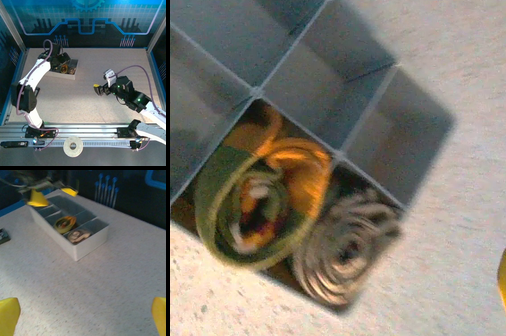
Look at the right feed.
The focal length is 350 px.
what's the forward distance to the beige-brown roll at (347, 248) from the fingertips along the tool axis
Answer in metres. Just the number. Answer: 0.081
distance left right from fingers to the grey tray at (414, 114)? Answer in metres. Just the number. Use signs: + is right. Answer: 0.066
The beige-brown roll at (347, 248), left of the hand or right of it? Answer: right
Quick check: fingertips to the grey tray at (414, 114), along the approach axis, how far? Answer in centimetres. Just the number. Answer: 18.7
